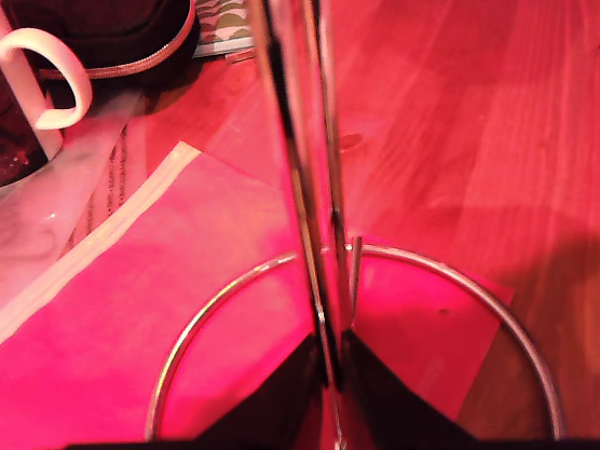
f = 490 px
Which is the more faraway one, pixel [467, 50] or pixel [591, 205]?

Pixel [467, 50] is the more distant one.

Is pixel [439, 378] more in the foreground than pixel [268, 300]? Reply YES or NO.

YES

How far does pixel [598, 295] lie from the point of view of this shot? Roughly is fine.

About 179 mm.

distance camera pixel [64, 38]
Roughly is fine.

273 mm, roughly.

Based on this photo, what's the distance between pixel [268, 300] and pixel [598, 295]? Roughly is fine.

Somewhere around 125 mm.

